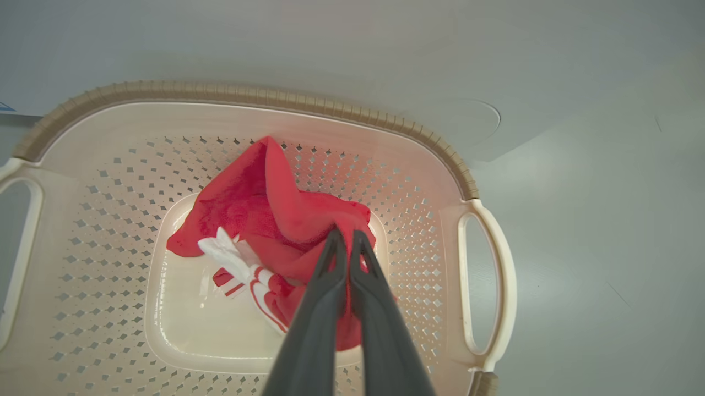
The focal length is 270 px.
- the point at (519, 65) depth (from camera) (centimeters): 19.9
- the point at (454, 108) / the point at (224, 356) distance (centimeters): 31.4
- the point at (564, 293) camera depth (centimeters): 35.0
